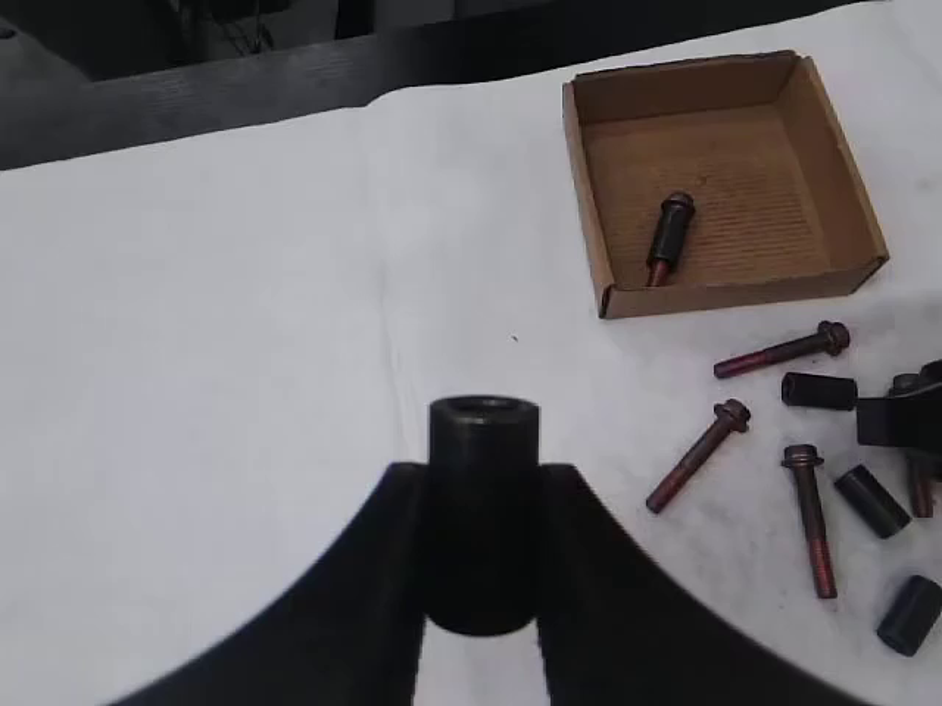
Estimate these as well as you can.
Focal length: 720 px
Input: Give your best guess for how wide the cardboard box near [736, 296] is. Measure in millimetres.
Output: About 159 mm
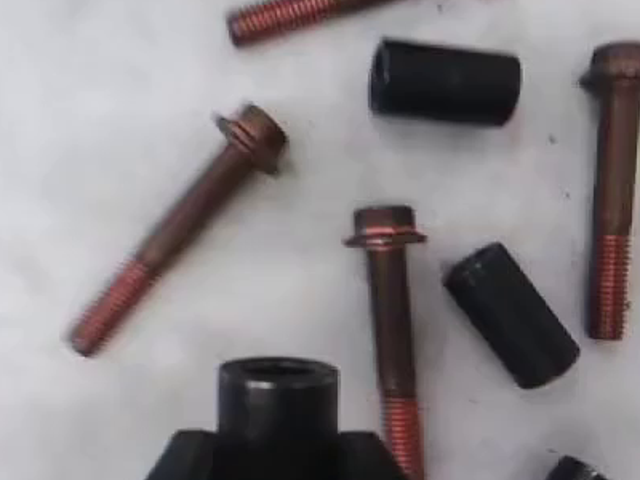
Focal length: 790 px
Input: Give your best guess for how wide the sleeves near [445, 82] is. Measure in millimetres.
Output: About 17 mm
